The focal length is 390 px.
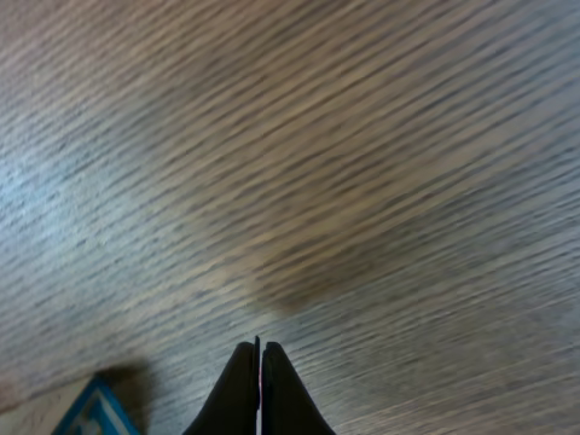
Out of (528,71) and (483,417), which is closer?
(528,71)

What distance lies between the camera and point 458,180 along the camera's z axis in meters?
0.097

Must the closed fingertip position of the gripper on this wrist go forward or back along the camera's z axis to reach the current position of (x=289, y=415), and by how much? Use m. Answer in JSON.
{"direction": "back", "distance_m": 0.034}

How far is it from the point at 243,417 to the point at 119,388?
0.075m

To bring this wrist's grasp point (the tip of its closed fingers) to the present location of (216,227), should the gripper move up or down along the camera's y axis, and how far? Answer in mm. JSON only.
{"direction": "up", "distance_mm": 32}

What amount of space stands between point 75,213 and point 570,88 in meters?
0.124

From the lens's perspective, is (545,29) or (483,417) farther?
(483,417)

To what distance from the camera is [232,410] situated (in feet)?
0.201

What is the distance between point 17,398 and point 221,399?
97 mm

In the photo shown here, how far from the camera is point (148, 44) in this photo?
0.090 m

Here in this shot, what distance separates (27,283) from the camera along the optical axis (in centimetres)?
10.7

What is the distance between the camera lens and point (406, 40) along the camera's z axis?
0.090 meters

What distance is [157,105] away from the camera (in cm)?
9.4

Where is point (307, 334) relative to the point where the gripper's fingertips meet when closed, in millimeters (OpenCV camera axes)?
(12, -2, 15)

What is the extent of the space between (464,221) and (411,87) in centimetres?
3.5

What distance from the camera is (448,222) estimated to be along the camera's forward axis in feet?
0.329

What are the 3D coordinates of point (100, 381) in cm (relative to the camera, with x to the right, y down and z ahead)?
(-5.8, 5.0, 11.5)

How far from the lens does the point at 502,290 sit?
0.105m

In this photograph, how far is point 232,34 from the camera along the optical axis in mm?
90

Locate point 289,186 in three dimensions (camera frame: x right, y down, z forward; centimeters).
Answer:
(0.0, -0.8, 9.8)

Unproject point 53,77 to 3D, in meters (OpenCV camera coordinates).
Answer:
(-0.059, -0.035, 0.092)

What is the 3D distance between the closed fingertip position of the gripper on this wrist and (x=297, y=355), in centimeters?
2.0

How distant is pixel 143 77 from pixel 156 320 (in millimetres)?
66

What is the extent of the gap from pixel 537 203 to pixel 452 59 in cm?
4.0
